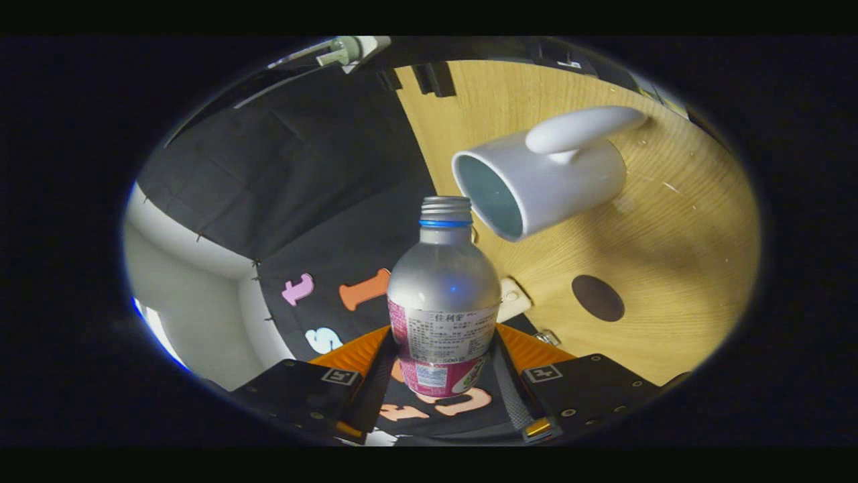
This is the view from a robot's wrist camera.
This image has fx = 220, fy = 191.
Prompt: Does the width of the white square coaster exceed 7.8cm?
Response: I don't see the white square coaster anywhere in the frame.

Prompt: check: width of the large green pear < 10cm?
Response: I don't see the large green pear anywhere in the frame.

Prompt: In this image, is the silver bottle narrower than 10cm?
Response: yes

